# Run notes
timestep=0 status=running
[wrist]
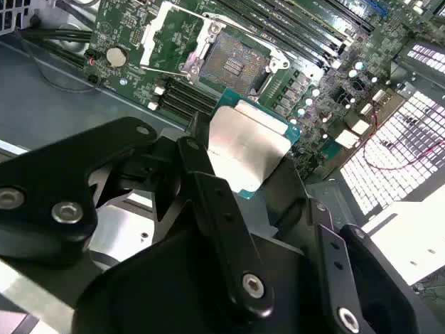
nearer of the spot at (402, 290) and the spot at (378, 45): the spot at (402, 290)
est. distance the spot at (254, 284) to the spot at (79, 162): 6 cm
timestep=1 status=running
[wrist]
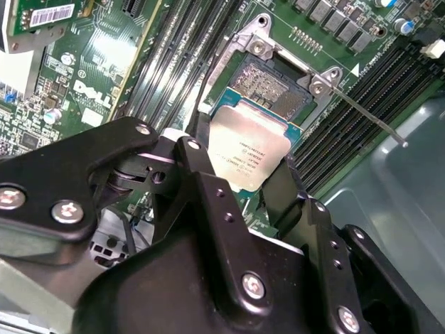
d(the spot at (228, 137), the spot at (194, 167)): 5 cm
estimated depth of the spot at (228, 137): 15 cm
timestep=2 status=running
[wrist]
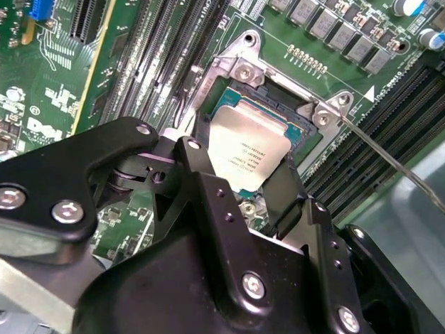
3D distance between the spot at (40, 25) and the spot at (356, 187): 19 cm
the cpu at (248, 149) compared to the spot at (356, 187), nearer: the cpu at (248, 149)
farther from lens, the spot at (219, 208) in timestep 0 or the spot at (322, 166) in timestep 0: the spot at (322, 166) in timestep 0
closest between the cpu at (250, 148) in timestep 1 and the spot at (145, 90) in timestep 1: the cpu at (250, 148) in timestep 1
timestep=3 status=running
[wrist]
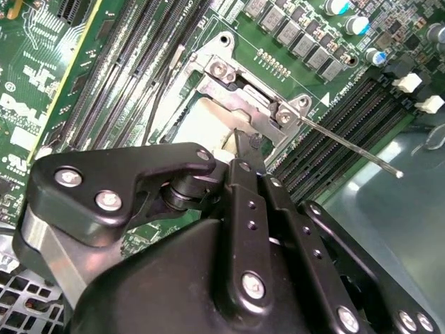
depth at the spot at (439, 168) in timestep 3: 15 cm
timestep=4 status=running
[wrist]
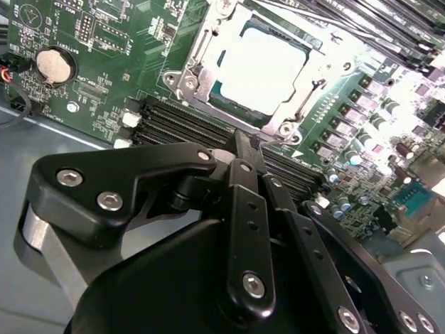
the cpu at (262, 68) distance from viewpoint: 16 cm
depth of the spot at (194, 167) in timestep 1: 10 cm
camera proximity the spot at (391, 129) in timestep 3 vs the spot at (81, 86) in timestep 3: the spot at (81, 86) in timestep 3
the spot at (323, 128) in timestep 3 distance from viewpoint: 16 cm
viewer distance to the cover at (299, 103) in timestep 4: 18 cm
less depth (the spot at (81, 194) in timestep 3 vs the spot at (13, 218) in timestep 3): the spot at (81, 194) in timestep 3
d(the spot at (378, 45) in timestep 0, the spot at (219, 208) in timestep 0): 29 cm
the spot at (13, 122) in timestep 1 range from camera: 20 cm
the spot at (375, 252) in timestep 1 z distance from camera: 11 cm
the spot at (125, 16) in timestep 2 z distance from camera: 11 cm
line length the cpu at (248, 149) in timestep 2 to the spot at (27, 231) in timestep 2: 11 cm
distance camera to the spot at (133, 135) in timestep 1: 10 cm
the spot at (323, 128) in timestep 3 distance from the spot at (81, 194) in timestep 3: 14 cm
